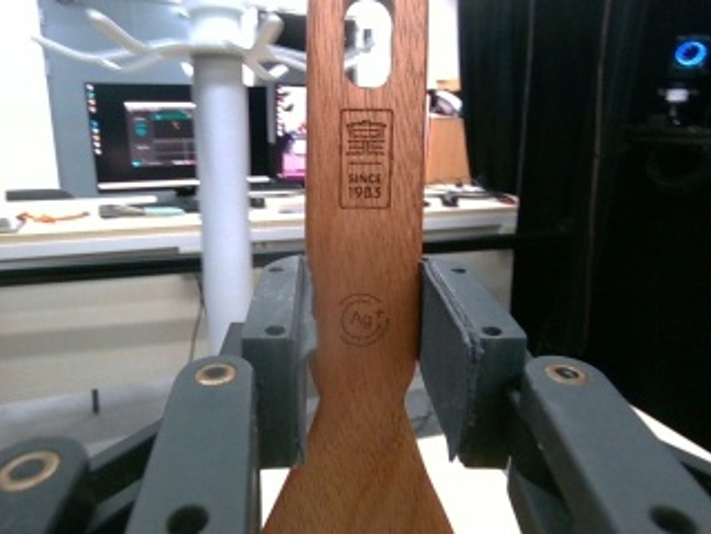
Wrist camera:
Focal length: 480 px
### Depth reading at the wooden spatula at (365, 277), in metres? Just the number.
0.09

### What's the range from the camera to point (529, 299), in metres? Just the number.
1.61

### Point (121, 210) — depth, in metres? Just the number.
1.51

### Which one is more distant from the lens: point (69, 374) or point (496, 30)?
point (496, 30)

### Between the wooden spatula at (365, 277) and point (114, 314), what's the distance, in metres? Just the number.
1.50

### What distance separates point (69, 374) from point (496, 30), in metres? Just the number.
2.23

